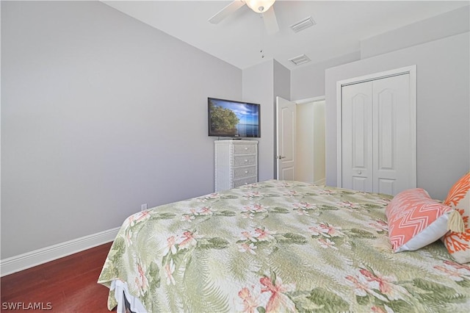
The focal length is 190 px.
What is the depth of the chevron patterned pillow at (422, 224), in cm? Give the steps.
Opposite edges: (385, 210), (451, 210)
True span ≈ 26.3 cm
Span in the image = 451 - 385 = 66 px
Depth = focal length * true span / span in the image = 190 * 26.3 / 66 = 75.7 cm
